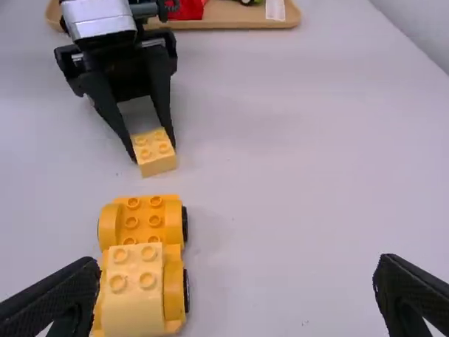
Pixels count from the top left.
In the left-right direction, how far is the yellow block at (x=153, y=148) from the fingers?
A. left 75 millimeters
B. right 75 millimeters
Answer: A
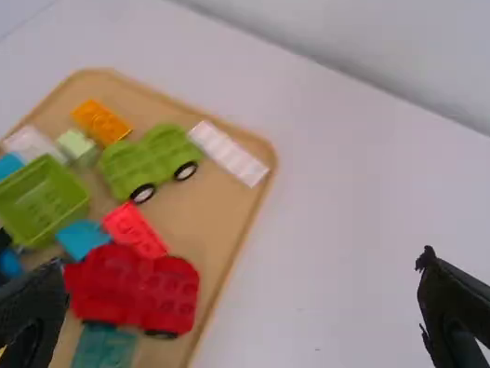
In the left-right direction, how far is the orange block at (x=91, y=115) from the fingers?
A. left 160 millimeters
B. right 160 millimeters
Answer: A
